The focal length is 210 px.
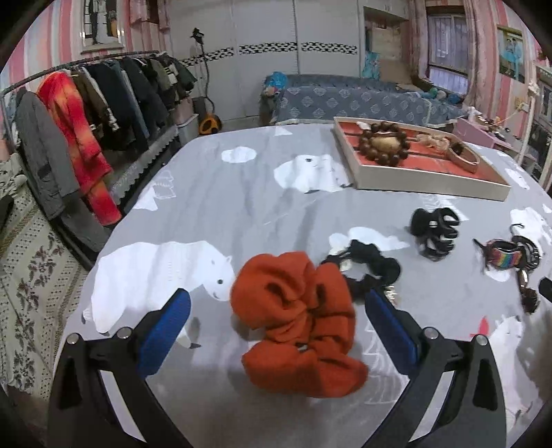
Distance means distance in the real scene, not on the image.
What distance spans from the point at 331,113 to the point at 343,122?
1.135 meters

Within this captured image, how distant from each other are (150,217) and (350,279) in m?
0.239

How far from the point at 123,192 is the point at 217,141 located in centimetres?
125.4

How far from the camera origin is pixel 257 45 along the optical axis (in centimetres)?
233.1

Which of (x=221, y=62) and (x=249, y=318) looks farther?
(x=221, y=62)

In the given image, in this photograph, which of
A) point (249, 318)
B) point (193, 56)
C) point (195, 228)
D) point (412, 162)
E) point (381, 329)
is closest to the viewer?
point (381, 329)

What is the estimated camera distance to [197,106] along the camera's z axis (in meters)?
2.596

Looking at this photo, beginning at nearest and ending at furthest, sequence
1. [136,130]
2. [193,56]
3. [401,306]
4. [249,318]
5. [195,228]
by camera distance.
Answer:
[249,318] → [401,306] → [195,228] → [136,130] → [193,56]

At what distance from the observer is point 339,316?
0.387ft

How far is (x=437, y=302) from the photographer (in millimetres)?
135

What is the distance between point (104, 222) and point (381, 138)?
1.322m

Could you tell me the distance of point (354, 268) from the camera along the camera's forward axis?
0.173 meters

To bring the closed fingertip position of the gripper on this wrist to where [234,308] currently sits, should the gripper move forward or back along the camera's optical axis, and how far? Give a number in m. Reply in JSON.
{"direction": "back", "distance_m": 0.024}

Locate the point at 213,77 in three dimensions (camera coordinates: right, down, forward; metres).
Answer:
(-0.982, -2.334, 2.620)

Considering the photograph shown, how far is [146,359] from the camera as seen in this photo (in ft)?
0.182

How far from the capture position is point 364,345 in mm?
123

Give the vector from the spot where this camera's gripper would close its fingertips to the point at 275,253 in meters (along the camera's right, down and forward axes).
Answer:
(-0.001, -0.010, 0.061)

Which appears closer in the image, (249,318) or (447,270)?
(249,318)

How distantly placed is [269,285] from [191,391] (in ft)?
0.325

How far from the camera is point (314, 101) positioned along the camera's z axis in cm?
128.8

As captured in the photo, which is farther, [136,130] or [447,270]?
[136,130]

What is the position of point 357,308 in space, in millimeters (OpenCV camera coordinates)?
(63, 63, 146)

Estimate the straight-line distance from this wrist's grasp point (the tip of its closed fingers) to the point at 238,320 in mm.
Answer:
48

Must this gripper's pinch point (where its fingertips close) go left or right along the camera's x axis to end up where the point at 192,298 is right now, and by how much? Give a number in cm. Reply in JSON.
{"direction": "left", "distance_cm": 6.9}

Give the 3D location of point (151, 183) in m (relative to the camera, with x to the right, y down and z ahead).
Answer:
(-0.193, -0.065, 0.284)

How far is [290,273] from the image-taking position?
0.109 meters

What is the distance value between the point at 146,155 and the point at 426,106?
7.975ft
